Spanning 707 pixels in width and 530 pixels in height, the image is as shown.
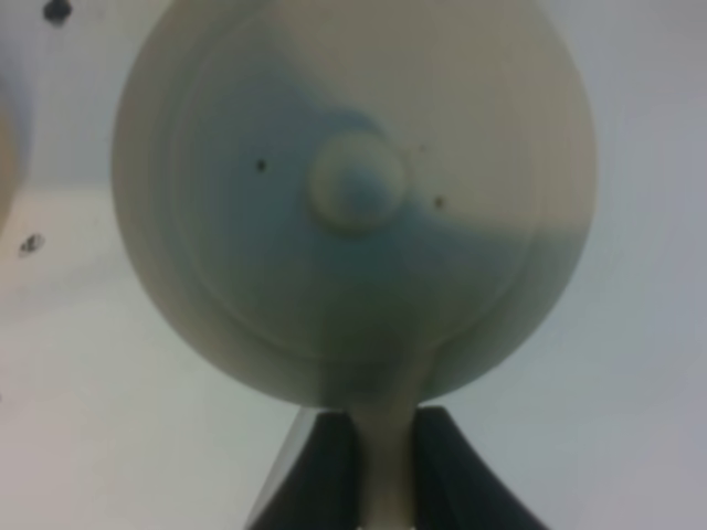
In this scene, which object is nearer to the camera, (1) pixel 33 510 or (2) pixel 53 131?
(2) pixel 53 131

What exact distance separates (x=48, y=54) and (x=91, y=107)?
0.022 m

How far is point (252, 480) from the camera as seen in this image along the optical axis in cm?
48.5

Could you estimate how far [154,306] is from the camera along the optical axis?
0.889 feet

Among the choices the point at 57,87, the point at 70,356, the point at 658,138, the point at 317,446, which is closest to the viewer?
the point at 317,446

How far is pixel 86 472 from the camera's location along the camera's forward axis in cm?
32.1

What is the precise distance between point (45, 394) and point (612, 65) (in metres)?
0.281

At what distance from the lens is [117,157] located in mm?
213

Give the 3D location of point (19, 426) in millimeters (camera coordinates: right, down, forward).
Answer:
(-131, 62, 265)

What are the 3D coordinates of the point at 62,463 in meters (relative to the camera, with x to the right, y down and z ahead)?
(-0.130, 0.087, 0.301)

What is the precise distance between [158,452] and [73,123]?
0.216 meters

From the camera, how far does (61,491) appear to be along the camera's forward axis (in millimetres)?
317

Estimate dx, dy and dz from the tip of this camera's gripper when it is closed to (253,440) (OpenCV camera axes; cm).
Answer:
(-6.9, 8.1, 31.9)

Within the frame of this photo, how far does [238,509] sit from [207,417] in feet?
0.519

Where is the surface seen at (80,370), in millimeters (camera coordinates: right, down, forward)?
(-109, 41, 269)

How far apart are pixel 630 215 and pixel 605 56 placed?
74 mm

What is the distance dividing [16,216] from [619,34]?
261 millimetres

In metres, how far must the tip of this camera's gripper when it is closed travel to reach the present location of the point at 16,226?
0.144

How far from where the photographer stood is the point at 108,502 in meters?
0.356

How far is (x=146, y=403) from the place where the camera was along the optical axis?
320mm

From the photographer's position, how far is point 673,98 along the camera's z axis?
11.71 inches

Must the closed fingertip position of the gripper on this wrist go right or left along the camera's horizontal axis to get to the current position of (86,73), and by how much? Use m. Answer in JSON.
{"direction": "left", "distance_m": 0.079}

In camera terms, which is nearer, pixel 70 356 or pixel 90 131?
pixel 90 131

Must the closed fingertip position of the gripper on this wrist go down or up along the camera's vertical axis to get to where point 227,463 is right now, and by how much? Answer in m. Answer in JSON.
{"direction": "down", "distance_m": 0.095}

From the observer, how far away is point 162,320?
28.6cm

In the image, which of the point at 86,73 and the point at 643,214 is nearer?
the point at 86,73

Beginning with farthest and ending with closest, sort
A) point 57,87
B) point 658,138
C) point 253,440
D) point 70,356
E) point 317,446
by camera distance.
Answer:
point 253,440
point 658,138
point 70,356
point 57,87
point 317,446
